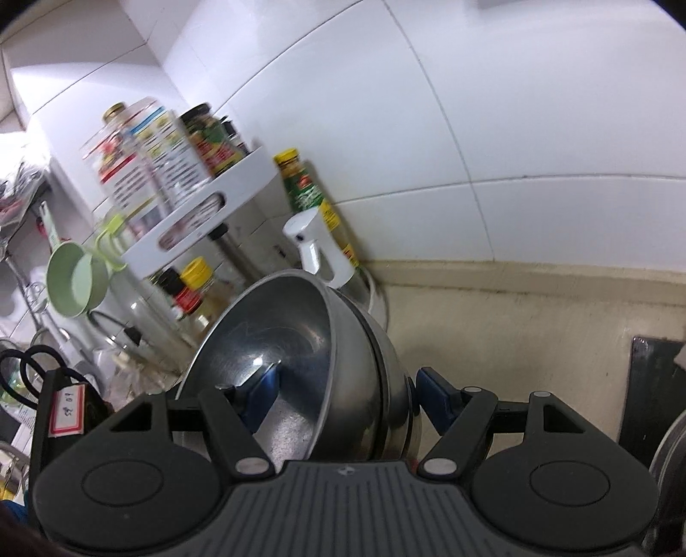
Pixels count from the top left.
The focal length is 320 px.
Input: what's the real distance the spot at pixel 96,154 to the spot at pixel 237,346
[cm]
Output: 28.4 centimetres
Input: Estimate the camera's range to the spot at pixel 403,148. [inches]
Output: 14.9 inches
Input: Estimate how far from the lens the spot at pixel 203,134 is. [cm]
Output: 29.2 centimetres
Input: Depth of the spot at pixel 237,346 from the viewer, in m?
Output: 0.180 metres
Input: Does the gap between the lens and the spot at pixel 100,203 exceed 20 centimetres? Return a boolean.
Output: true
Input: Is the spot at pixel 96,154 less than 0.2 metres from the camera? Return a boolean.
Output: false
